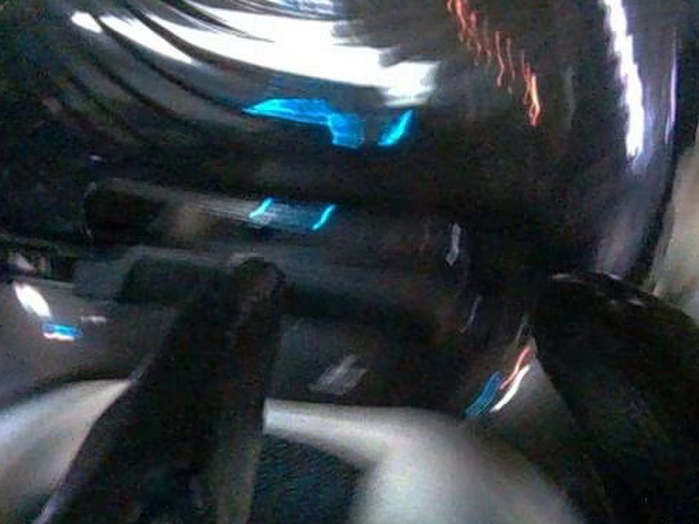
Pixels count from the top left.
From the camera, how far is the spot at (x=123, y=408)? (Unit: centimetres) Answer: Approx. 6.4 centimeters
Please tell me the depth of the spot at (x=631, y=291) as seen from the camera. (Unit: centimetres) Answer: Approx. 8.3 centimeters
depth of the spot at (x=637, y=374)
(Unit: centimetres) Answer: Approx. 7.1 centimeters
camera to the spot at (x=211, y=370) distance pls
(Unit: centimetres) Answer: Approx. 6.7 centimeters
Depth to the spot at (x=631, y=475), please. (Unit: centimetres) Answer: Approx. 6.9 centimeters
What's the distance to the spot at (x=660, y=510) from the camera position? (Unit: centimetres) Answer: Approx. 6.5 centimeters
How far does the spot at (x=660, y=510) sit from the spot at (x=631, y=291)? (Unit: centimetres) Answer: Approx. 3.1 centimeters
